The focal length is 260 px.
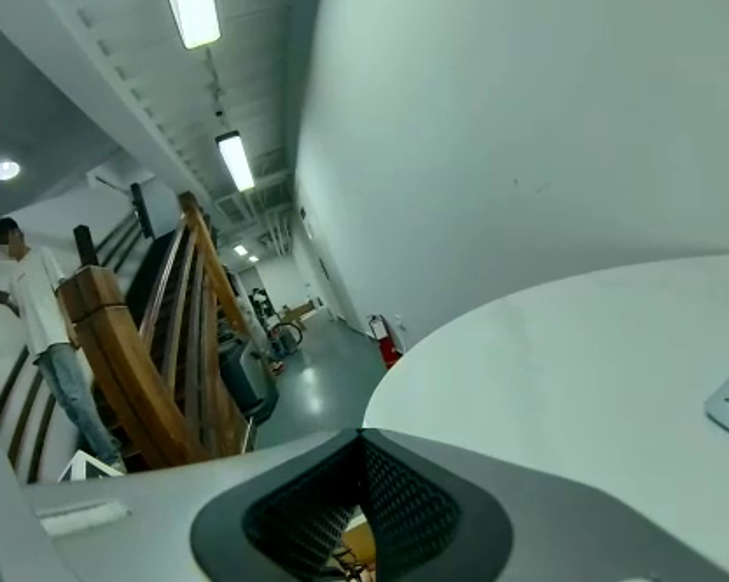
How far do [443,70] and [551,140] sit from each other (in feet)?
1.176

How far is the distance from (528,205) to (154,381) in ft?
4.325

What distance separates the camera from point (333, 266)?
3.022 meters

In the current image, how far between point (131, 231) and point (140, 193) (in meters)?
0.728

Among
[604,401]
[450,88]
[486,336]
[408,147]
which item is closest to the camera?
[604,401]

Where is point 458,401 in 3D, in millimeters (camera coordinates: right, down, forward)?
(105, 122, 270)

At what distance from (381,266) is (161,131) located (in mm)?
2090

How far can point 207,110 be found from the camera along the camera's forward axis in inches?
68.28

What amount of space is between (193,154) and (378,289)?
2230 mm

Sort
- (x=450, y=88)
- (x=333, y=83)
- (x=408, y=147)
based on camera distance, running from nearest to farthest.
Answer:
1. (x=450, y=88)
2. (x=408, y=147)
3. (x=333, y=83)

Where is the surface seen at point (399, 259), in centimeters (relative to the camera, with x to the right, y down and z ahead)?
(18.2, -16.6, 137.2)

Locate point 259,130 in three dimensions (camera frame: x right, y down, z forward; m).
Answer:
(-1.038, -1.613, 2.334)

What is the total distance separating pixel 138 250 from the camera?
3.350 metres

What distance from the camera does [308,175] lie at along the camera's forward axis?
2353mm

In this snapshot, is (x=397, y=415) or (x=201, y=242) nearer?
(x=397, y=415)

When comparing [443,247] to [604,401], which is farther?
[443,247]

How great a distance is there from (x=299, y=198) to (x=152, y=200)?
104.03 inches

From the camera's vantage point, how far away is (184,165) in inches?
84.30

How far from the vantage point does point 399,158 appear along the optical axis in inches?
38.27

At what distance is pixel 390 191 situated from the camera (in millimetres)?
1151

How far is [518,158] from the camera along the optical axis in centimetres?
52.7

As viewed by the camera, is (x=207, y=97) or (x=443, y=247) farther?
(x=207, y=97)

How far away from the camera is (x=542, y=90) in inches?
15.45
